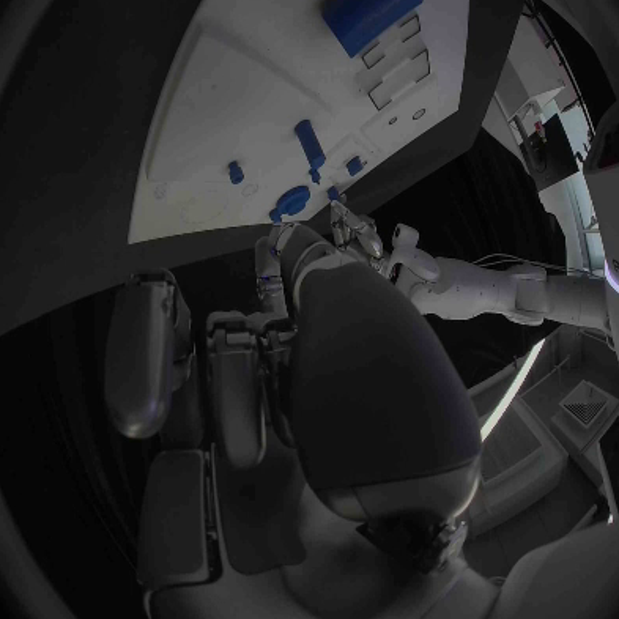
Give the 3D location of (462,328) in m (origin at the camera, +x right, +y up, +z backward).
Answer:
(0.828, -0.096, -0.967)

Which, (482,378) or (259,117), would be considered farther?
(482,378)

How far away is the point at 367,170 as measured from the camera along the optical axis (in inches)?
14.47

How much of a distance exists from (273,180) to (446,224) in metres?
1.11

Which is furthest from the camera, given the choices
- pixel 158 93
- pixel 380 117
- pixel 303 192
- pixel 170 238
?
pixel 303 192

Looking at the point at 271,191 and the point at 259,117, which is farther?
the point at 271,191

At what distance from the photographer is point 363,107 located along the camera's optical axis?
191mm

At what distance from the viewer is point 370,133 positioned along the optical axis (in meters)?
0.24

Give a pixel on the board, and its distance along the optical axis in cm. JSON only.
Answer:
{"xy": [262, 88], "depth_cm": 11.4}

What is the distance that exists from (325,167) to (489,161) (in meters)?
1.39

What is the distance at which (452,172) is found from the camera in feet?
3.10

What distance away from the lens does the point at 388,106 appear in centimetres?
19.5

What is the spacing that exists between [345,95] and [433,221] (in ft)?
3.49

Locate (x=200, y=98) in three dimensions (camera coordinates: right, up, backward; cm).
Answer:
(-7.1, 10.6, -9.7)

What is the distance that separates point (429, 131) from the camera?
1.007 ft

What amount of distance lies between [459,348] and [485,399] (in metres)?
1.76

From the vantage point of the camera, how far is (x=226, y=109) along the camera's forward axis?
0.378 feet

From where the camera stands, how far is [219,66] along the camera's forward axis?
0.08 metres
